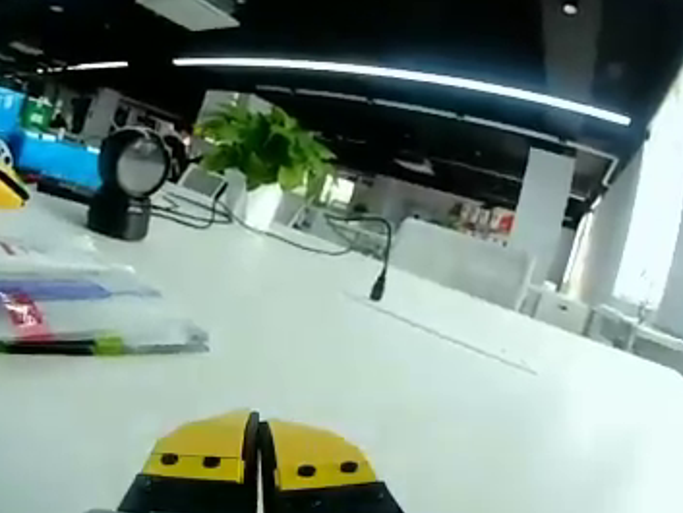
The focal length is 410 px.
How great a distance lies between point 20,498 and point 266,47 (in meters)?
5.06

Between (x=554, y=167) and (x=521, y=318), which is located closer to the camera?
(x=521, y=318)

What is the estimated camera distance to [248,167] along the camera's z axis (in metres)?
0.96

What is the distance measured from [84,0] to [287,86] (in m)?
2.93

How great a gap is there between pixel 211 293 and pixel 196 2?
13.763ft

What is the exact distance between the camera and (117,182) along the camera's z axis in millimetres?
424

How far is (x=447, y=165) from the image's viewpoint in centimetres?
513.3

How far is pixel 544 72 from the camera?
3258 millimetres

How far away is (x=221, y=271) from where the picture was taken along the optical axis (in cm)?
46.6

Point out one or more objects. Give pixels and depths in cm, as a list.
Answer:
- table (562, 457): 23.5 cm
- scanner (128, 179): 43.3 cm
- green plant (262, 148): 94.7 cm
- packet (49, 299): 18.5 cm

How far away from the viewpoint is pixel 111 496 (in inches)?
4.06

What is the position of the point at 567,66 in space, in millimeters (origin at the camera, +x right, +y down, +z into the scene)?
(2107, -1600, 2995)

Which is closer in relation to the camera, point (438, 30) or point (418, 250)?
point (418, 250)

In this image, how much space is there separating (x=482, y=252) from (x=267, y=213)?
634 millimetres

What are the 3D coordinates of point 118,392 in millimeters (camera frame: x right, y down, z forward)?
(-100, 66, 164)

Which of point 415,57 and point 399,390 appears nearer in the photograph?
point 399,390

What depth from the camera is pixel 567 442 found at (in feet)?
0.86

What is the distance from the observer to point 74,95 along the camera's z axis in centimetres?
450.5
